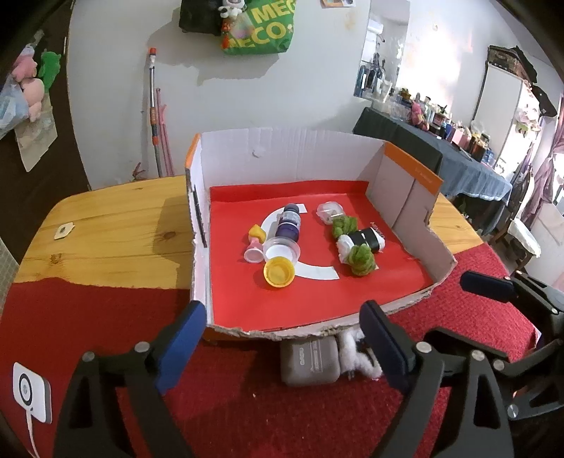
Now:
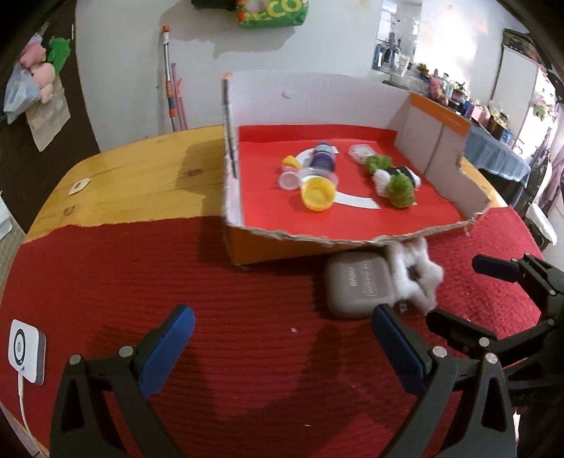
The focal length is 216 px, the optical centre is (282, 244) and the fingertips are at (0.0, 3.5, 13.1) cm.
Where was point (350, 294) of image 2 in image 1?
[299, 372]
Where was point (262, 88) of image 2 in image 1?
[233, 148]
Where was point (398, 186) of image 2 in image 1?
[358, 258]
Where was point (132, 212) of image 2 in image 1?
[114, 274]
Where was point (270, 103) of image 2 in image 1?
[240, 162]
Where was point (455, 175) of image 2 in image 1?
[423, 233]
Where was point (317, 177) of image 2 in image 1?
[278, 254]
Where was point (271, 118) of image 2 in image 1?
[241, 177]
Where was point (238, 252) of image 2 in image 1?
[206, 334]
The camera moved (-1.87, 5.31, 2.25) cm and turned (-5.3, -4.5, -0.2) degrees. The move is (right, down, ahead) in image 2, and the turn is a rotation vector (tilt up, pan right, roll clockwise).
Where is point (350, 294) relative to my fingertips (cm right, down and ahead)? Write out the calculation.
Match in image 1: (299, 372)
Lens distortion: too large to triangulate
Depth ~ 13.1 cm
Right of the camera ~ 4.3 cm
Down from the camera ~ 3.2 cm
From the fingertips = (right, down, depth) - fingertips = (4.3, 3.2, 13.1) - (0.0, 3.5, 13.1) = (4.3, -0.3, 0.0) cm
Would the fingertips close on that exact spot? maybe
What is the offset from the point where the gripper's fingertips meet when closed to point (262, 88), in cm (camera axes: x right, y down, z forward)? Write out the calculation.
Match in image 1: (233, 148)
Lens distortion: too large to triangulate
Depth ~ 22.5 cm
Right of the camera ~ -2.6 cm
Down from the camera ~ -20.0 cm
From the fingertips = (right, down, depth) - fingertips = (-2.6, -20.0, 22.5) - (0.0, 3.5, 13.1) = (-2.6, -23.5, 9.4) cm
Would the fingertips close on that exact spot? no
